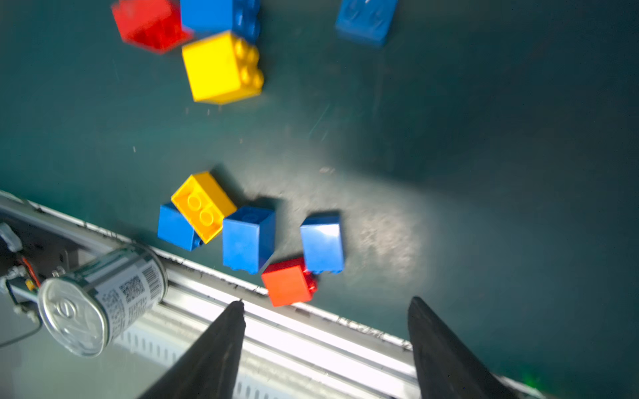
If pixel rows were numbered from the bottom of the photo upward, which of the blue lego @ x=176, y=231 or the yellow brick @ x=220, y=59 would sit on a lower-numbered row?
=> The blue lego
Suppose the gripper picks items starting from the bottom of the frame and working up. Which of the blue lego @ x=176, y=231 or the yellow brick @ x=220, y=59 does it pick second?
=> The yellow brick
